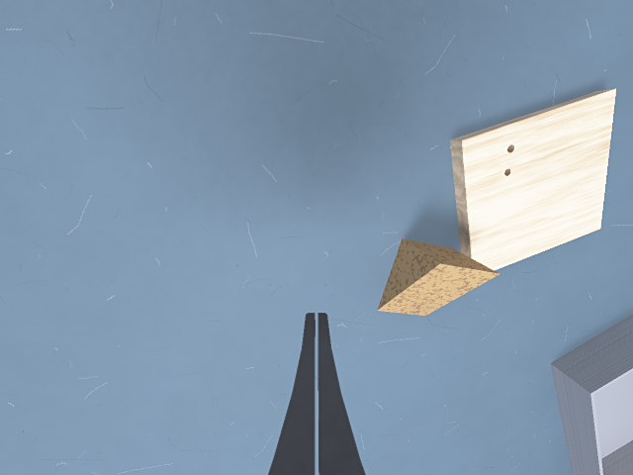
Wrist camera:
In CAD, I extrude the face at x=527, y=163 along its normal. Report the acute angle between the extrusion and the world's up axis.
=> Approximately 0 deg
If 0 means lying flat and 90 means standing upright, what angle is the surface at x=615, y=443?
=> Approximately 1 deg
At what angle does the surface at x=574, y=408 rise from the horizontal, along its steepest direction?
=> Approximately 90 deg
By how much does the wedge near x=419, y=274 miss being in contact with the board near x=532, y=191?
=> Approximately 0.6 cm
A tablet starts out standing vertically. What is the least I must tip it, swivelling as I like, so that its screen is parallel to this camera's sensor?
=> Approximately 67 deg
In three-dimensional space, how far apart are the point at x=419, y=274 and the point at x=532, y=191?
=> Approximately 9.7 cm
